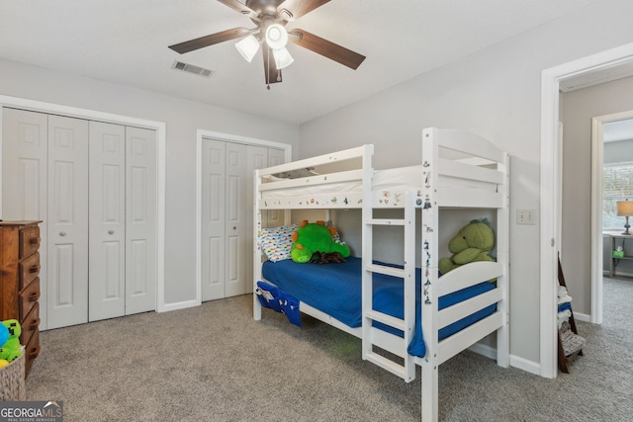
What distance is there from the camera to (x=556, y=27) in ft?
6.30

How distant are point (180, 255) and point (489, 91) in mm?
3285

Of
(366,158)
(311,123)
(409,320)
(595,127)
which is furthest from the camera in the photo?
(311,123)

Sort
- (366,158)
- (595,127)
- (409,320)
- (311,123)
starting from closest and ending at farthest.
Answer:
(409,320) → (366,158) → (595,127) → (311,123)

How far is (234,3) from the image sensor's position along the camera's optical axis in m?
1.43

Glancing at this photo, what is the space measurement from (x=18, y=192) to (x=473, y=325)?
3.65m

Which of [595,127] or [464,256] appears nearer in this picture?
[464,256]

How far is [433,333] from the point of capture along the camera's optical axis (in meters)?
1.50

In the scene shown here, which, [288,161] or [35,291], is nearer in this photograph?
[35,291]

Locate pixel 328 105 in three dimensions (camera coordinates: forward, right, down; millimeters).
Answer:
(3477, 143, -1228)

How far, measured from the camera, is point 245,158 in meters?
3.81

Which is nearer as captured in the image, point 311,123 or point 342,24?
point 342,24

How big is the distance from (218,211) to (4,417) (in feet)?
8.32

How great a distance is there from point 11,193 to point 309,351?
280 cm

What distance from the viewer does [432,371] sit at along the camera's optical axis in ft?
4.89

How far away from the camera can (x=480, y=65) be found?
228 centimetres

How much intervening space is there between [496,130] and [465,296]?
1243 millimetres

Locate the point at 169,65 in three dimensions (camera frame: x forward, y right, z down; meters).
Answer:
(2.57, -1.26, -1.25)

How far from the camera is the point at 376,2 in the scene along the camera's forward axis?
1.77 meters

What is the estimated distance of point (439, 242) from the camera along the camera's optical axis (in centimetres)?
254

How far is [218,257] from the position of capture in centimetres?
363

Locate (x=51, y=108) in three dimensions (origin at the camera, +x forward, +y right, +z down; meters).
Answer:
(2.63, -2.33, -0.90)

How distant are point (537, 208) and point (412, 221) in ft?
3.51
